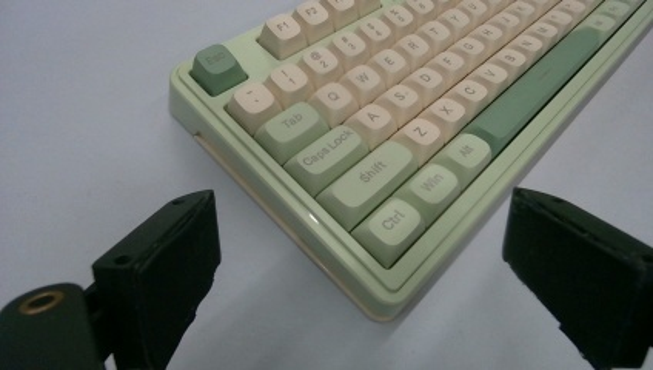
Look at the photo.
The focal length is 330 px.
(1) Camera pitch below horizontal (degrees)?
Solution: 57°.
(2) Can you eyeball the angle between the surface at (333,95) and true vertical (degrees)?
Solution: 85°.
